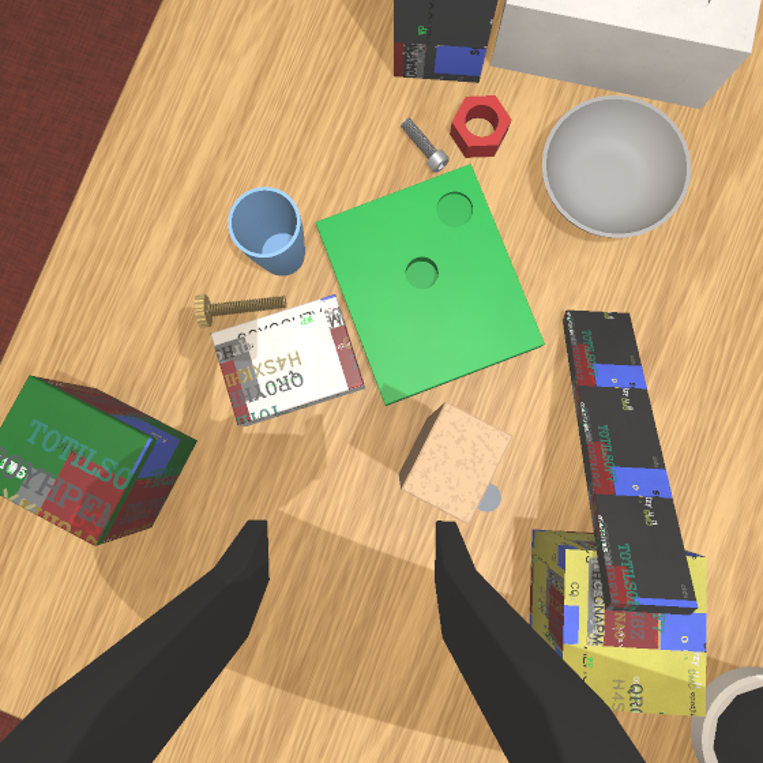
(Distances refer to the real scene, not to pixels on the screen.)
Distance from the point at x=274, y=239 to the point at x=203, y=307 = 3 inches
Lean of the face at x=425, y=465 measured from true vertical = 89 degrees
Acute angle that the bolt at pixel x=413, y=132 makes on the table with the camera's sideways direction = 51 degrees
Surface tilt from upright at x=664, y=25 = 90 degrees
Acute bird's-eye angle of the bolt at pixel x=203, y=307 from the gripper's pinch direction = 7 degrees
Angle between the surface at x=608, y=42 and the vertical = 0 degrees
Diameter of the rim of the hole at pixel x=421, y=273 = 1 inch
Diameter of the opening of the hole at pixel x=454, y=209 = 1 inch
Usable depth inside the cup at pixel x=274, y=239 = 3 inches
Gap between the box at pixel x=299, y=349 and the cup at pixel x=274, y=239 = 1 inch
